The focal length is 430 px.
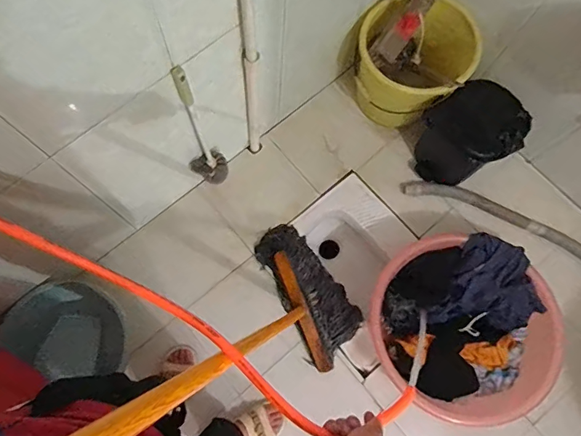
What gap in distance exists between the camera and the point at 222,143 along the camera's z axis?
53.84 inches

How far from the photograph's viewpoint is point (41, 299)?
1265 mm

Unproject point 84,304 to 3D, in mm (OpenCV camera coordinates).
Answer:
(-658, 275, 1337)

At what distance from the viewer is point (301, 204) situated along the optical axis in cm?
149.5

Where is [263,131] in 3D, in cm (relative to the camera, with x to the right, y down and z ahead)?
(-9.6, -29.6, 148.4)

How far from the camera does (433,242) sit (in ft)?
4.380

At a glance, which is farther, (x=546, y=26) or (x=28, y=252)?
(x=546, y=26)

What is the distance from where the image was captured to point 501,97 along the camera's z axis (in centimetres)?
130.3

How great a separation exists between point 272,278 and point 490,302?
25.72 inches

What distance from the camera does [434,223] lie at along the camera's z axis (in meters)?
1.508

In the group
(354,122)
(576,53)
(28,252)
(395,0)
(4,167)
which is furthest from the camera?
(354,122)

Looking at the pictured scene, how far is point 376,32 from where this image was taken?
4.601 feet

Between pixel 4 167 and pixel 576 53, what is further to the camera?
pixel 576 53

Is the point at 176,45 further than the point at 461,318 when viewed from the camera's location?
No

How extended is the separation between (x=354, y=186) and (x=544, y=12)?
27.97 inches

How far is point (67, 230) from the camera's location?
1140 mm

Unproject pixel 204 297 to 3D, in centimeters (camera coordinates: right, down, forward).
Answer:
(-28.6, 26.1, 141.3)

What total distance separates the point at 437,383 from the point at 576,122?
86.3 cm

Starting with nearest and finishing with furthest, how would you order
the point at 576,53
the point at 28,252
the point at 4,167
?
the point at 4,167 < the point at 28,252 < the point at 576,53

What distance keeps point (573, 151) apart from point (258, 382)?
128.4 centimetres

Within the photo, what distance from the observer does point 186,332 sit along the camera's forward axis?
1.389 metres

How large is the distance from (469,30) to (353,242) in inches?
29.73

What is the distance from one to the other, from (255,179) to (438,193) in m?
0.623
